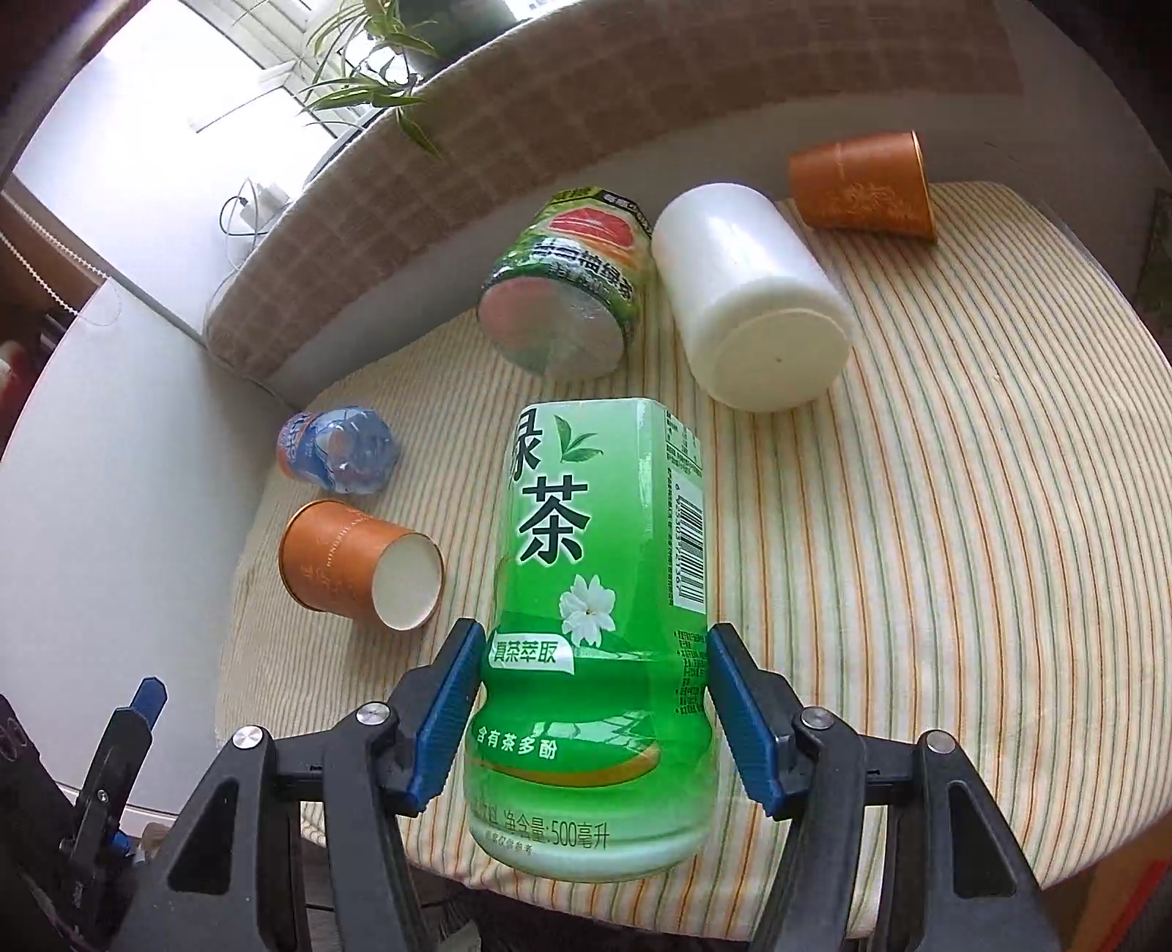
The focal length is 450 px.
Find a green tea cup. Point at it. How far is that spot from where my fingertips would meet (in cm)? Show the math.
Where the fingertips would meet: pixel (591, 633), depth ~ 12.9 cm
Green tea cup: pixel (600, 599), depth ~ 9.5 cm
Ahead = object depth - fingertip depth = 9.5 - 12.9 = -3.4 cm
Right of the fingertips ~ 0.1 cm
Down from the fingertips ~ -1.7 cm
Total distance = sqrt(ahead**2 + right**2 + down**2) = sqrt((-3.4)**2 + 0.1**2 + (-1.7)**2) = 3.8 cm
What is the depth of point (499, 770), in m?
0.083
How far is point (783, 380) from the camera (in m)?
0.162
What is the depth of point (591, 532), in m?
0.101
